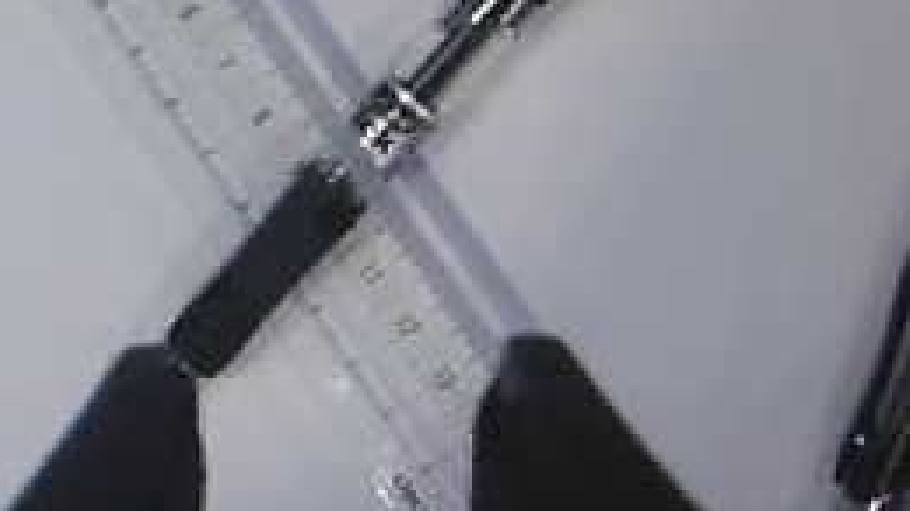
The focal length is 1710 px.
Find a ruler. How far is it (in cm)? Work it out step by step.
Pixel: (236, 82)
Edge pixels: (150, 145), (319, 26)
Apparent size = sqrt((319 - 150)^2 + (145 - 26)^2) = 207 px
Physical size: about 3.5 cm
Depth = focal length * physical size / apparent size = 1710 * 3.5 / 207 = 28.9 cm
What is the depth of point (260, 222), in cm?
27.9
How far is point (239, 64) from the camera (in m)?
0.281
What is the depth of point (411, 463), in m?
0.282
